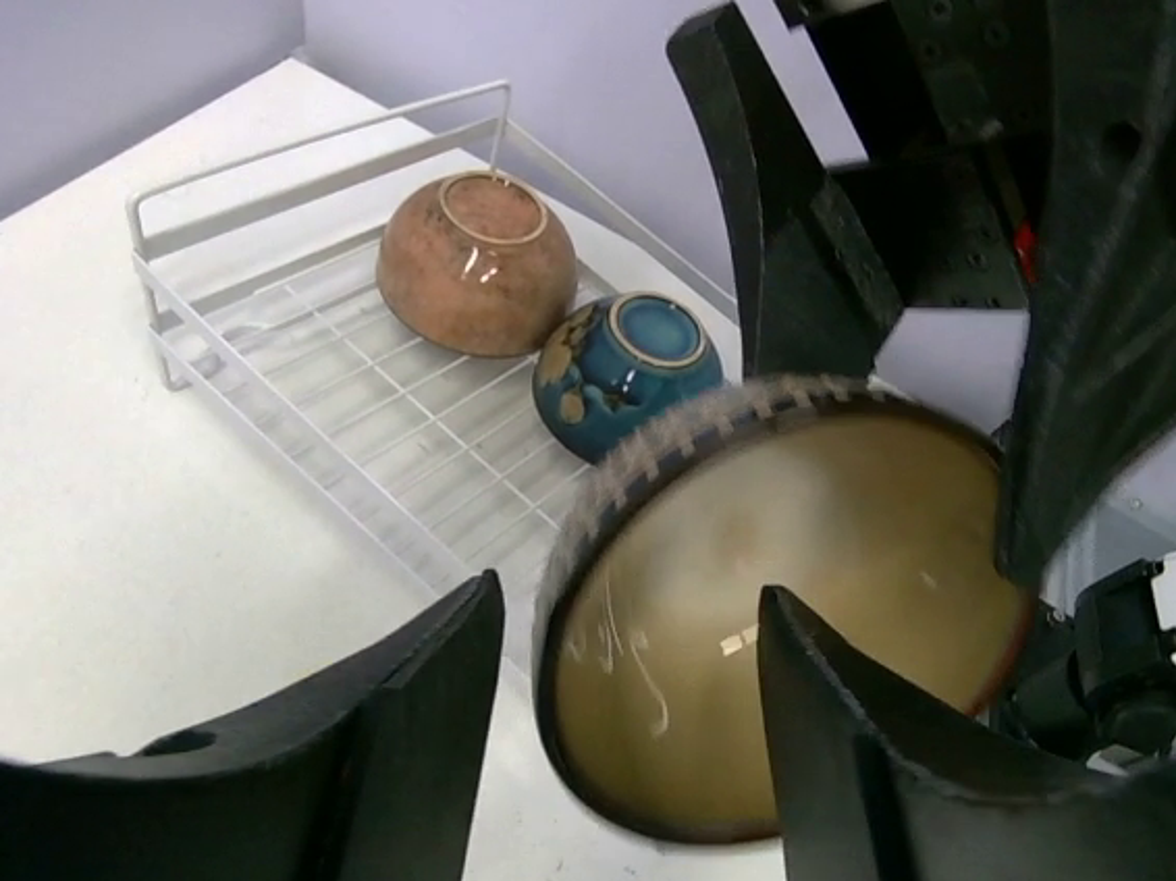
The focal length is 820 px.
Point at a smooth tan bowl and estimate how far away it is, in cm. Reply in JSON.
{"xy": [478, 260], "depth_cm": 47.9}
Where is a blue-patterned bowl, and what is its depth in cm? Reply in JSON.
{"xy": [630, 354], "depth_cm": 46.1}
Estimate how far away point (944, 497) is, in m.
0.157
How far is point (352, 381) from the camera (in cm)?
52.3
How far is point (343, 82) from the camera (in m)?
0.717
